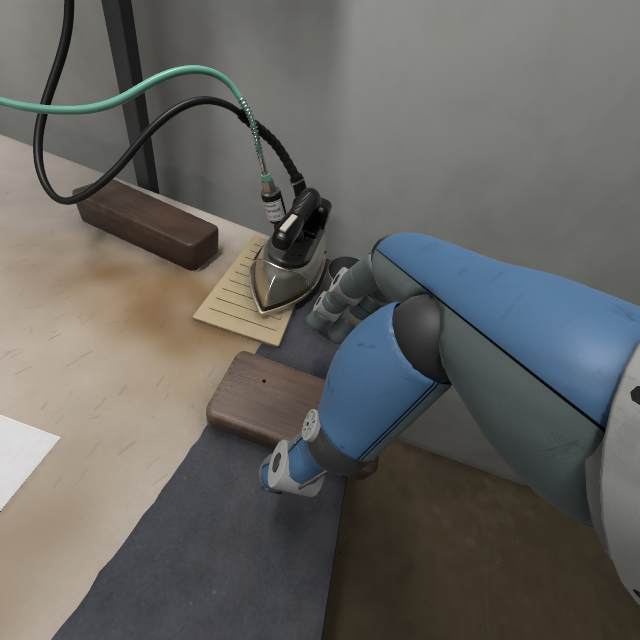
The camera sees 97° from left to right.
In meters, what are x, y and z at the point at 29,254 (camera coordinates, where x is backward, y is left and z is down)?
(-0.390, 0.400, -0.090)

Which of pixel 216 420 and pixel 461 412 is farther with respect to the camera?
pixel 461 412

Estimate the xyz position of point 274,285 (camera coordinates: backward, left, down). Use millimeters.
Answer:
(-403, 65, -49)

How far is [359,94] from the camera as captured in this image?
1.514 feet

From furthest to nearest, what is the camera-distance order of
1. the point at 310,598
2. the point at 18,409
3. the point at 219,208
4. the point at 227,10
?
the point at 219,208, the point at 227,10, the point at 18,409, the point at 310,598

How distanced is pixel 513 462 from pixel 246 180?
65.6cm

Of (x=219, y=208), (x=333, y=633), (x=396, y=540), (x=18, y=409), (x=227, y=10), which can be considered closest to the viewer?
(x=18, y=409)

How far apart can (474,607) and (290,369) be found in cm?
117.2

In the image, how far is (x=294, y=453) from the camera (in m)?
0.172

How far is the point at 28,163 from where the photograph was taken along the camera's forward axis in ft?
1.703

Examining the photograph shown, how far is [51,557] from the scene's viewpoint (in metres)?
0.216

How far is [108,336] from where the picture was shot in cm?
34.3

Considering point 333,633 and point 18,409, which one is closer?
point 18,409

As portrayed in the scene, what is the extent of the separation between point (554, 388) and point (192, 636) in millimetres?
300

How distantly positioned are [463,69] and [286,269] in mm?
391

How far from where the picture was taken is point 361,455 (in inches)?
5.28

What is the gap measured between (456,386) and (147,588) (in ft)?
0.936

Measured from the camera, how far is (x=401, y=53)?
418 mm

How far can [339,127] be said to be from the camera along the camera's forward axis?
0.499 metres

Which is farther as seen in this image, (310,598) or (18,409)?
(18,409)

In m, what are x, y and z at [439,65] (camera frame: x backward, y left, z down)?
(-0.417, -0.176, -0.375)

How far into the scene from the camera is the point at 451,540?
1.026 m

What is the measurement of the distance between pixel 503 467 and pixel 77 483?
1.430 metres
